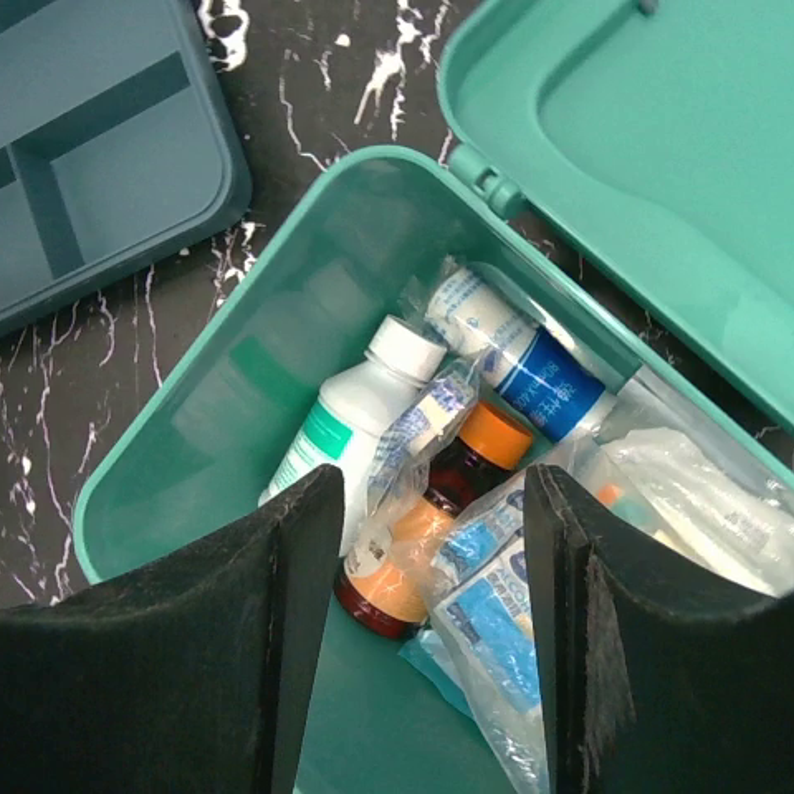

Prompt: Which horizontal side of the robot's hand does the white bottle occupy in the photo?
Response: right

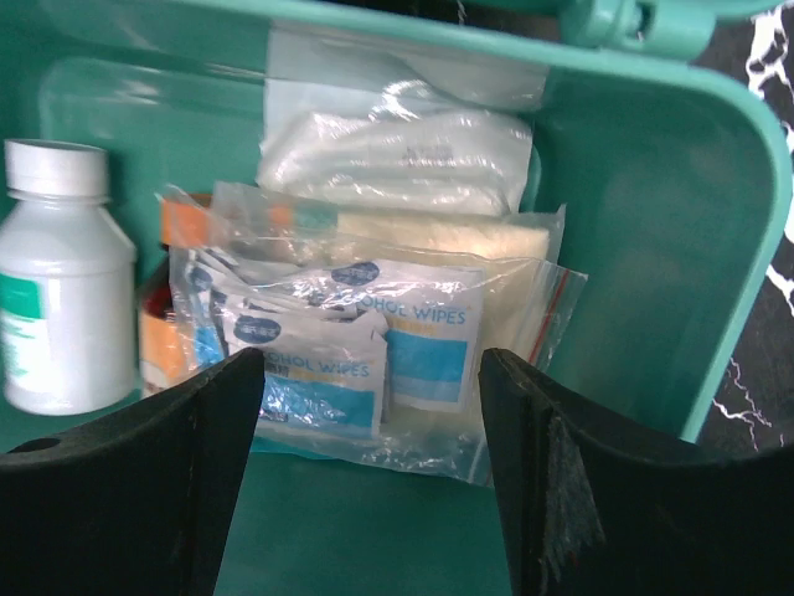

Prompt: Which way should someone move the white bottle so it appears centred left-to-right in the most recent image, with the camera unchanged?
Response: right

